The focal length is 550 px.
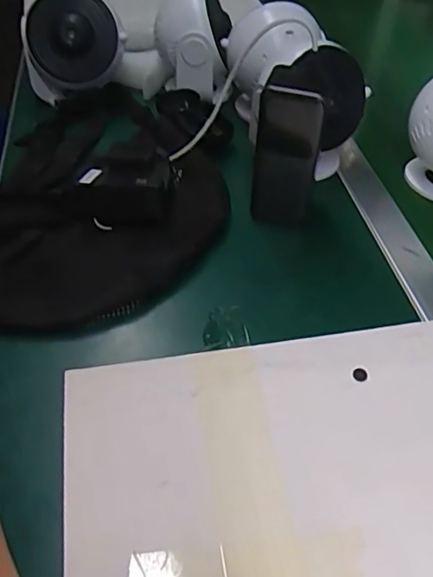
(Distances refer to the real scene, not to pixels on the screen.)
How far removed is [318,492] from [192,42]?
497 millimetres

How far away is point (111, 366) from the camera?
391 millimetres

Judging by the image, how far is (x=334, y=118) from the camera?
51.5cm

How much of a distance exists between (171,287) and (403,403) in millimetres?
201

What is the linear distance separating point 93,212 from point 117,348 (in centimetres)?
14.8

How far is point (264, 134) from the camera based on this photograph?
1.513ft

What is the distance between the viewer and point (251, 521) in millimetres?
320

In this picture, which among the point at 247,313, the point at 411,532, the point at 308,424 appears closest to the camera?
the point at 411,532

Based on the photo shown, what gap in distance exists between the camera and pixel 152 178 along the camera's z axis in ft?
1.63

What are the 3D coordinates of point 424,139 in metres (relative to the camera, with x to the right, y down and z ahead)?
(0.207, -0.148, 0.535)

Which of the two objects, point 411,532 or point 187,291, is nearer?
point 411,532

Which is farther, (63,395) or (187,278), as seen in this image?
(187,278)

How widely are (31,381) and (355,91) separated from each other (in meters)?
0.40

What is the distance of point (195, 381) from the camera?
0.39m

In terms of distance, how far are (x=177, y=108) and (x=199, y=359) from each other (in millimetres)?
364

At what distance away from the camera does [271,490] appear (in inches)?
13.08

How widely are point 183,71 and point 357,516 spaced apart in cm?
52.7

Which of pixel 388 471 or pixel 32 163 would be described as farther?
pixel 32 163

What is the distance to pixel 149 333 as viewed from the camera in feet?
1.36

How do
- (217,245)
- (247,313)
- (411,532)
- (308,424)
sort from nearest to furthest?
(411,532)
(308,424)
(247,313)
(217,245)

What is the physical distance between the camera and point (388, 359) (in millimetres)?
403

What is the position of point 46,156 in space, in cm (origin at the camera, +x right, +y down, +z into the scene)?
(-17.0, -13.2, 54.9)

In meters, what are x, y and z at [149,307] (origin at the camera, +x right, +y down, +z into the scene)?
(-0.054, 0.015, 0.438)
